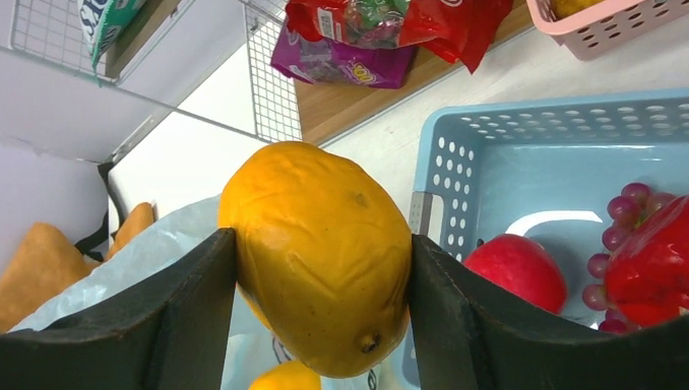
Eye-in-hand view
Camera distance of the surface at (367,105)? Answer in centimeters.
About 48.3 centimeters
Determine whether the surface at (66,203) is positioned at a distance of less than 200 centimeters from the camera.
Yes
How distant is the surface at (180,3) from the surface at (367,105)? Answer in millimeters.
About 231 millimeters
